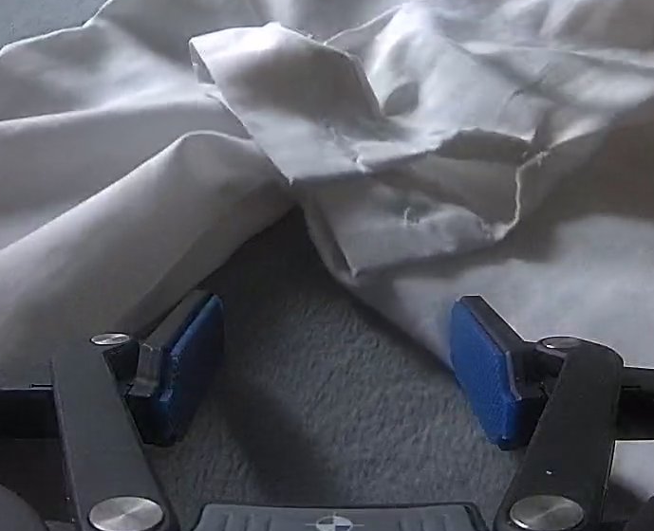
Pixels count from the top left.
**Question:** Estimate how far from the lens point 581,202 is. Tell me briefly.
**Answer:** 20.5 cm from the camera.

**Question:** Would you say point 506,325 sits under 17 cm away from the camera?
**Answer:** Yep.

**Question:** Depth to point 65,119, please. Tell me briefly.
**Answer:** Looks like 20.7 cm.

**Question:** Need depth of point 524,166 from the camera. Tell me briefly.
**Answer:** It's 20.1 cm away.

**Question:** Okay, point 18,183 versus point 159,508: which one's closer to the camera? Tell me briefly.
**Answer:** Point 159,508, it seems.

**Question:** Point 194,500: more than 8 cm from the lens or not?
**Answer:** Yep.

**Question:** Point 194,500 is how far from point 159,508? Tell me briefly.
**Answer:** Around 8.3 cm, point to point.

